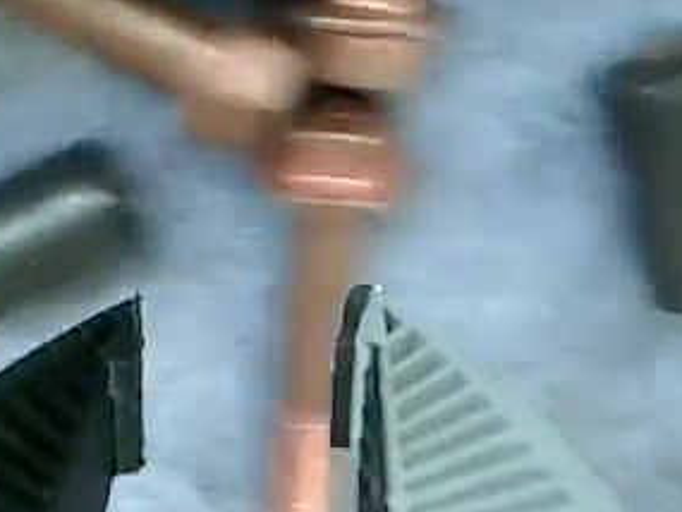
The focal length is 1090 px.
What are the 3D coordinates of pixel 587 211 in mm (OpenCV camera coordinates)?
(32, -6, 149)

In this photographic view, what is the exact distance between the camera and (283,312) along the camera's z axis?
150 millimetres

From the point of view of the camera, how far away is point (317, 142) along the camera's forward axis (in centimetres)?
12.2

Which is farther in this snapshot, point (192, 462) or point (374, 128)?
point (192, 462)

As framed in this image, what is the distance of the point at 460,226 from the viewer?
0.147m

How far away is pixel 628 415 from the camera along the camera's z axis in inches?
6.59

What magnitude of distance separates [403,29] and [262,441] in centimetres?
6.9

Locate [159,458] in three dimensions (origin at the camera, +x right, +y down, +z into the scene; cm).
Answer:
(-2.7, 3.0, 16.0)

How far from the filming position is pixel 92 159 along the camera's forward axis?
0.131 m

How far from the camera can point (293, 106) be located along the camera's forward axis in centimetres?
12.0

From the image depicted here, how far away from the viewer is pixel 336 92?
124 millimetres

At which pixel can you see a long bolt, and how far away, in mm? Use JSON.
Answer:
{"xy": [329, 159], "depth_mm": 122}

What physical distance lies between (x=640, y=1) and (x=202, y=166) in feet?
0.186

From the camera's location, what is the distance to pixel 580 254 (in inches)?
5.99

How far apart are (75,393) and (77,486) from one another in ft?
0.033
